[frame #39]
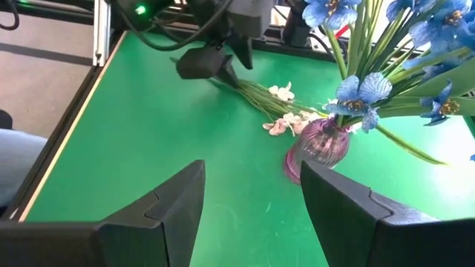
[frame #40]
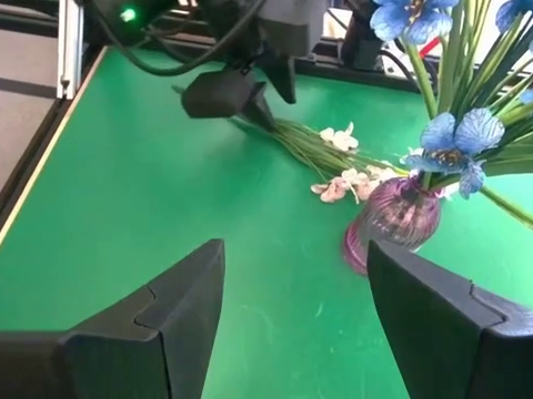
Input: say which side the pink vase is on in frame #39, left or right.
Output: Right
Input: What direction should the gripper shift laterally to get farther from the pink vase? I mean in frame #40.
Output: Left
